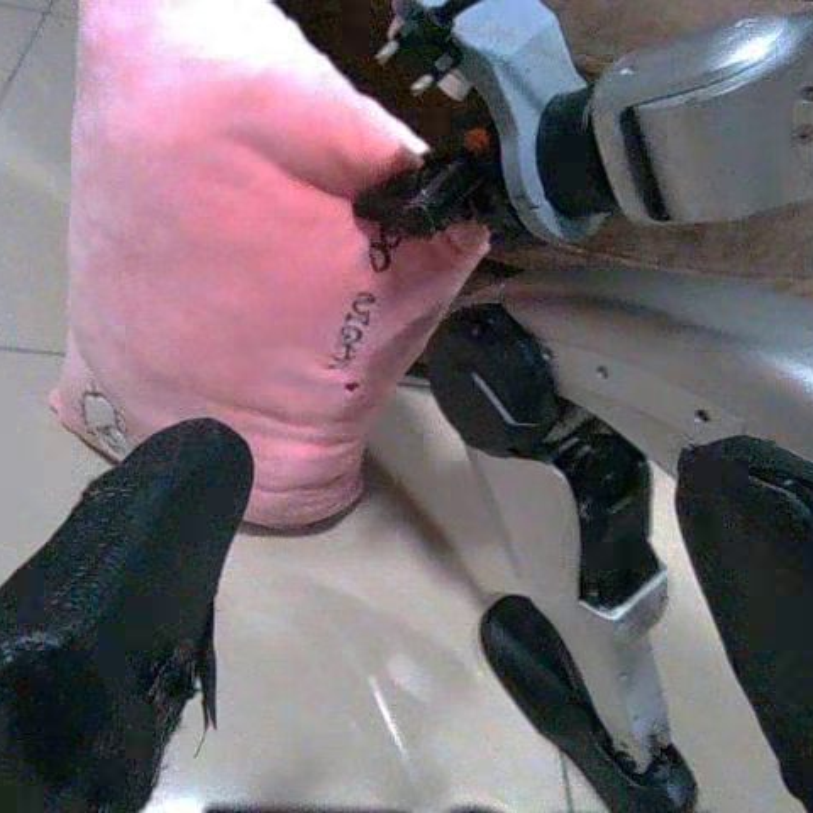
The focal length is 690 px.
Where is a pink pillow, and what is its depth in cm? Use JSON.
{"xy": [229, 300], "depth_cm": 40.9}
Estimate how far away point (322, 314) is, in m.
0.405
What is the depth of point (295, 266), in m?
0.387
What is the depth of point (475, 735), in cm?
56.8
